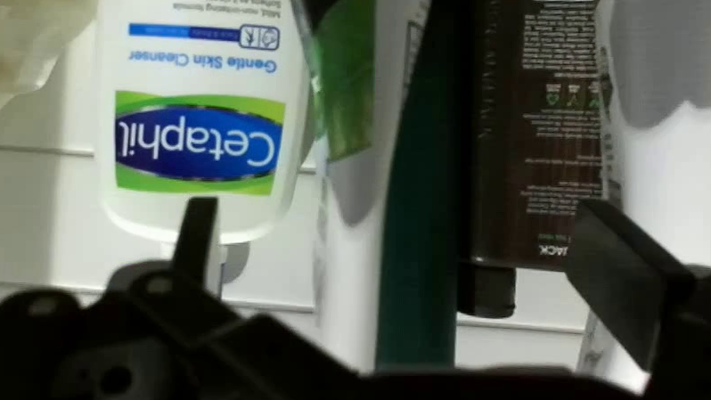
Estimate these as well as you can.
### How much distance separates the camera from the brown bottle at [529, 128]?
293 millimetres

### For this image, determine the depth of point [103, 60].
291 millimetres

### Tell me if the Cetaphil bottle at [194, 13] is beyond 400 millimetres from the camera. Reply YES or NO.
NO

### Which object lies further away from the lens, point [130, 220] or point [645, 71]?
Point [130, 220]

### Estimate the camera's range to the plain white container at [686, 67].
191 millimetres

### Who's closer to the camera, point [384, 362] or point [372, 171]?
Point [372, 171]

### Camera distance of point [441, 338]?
291 millimetres

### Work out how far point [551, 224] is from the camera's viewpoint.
297 millimetres

